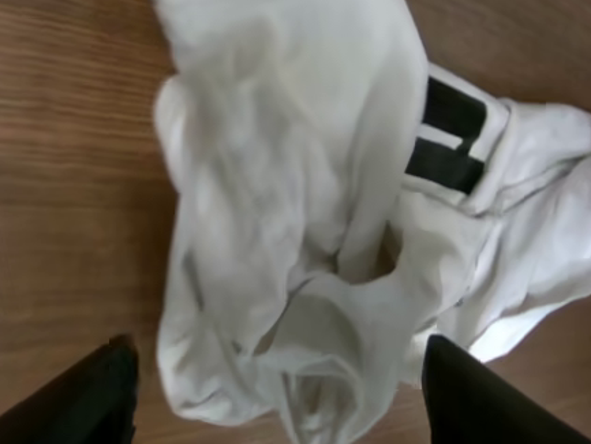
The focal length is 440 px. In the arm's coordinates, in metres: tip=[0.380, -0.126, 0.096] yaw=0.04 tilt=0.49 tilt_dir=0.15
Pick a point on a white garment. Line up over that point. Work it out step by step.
White garment: at (288, 111)
Where the gripper would land: (158, 187)
Error right in the image ≈ 0.051 m
Error up in the image ≈ 0.030 m
Image right, in the arm's axes = (cos(yaw), sin(yaw)) = (cos(0.04), sin(0.04)) = (0.999, 0.040)
Image up, in the arm's axes = (-sin(yaw), cos(yaw)) = (-0.040, 0.999)
Move = error right · image right + error up · image up = 0.051 · (0.999, 0.040) + 0.030 · (-0.040, 0.999) = (0.050, 0.032) m
Target = tip + move = (0.380, -0.126) + (0.050, 0.032) = (0.430, -0.094) m
Length of the move = √(0.050² + 0.032²) = 0.059 m
Lined up already (within 0.02 m)? 0.059 ≥ 0.02, so no
